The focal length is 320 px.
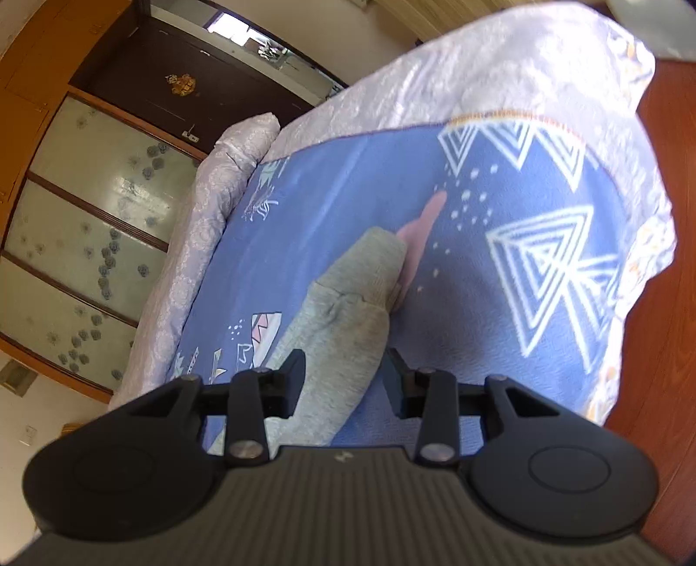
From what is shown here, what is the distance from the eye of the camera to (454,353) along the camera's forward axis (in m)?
0.16

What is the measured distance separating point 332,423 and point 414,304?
0.09m

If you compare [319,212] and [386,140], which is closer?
[386,140]

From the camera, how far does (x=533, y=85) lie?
17.9cm

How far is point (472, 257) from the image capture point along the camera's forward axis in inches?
7.00

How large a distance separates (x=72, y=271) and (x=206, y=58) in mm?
1995

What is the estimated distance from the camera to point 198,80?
2.10 meters

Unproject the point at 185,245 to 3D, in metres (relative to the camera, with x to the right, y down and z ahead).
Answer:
(-0.482, -0.106, 0.911)

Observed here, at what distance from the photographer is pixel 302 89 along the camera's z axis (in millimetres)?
2560

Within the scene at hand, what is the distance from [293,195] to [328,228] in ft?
0.62

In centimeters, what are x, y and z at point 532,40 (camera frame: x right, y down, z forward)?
(17.0, -21.5, 19.4)

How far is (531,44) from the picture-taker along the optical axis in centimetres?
19.3

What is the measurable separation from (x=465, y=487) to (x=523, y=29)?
1.172 ft

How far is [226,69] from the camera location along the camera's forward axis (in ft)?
7.17

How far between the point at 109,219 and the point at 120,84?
1.09m

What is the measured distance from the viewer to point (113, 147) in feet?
5.70

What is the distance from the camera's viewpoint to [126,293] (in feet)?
6.58

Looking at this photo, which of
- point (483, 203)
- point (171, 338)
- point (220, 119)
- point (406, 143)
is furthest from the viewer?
point (220, 119)

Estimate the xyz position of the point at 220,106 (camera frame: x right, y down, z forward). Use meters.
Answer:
(-0.987, -1.395, 2.229)

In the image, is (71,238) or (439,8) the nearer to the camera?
(439,8)

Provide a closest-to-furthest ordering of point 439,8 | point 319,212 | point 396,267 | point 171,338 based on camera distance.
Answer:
point 396,267 < point 319,212 < point 439,8 < point 171,338

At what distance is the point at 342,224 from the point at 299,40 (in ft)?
6.46

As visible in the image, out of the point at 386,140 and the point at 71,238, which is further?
the point at 71,238
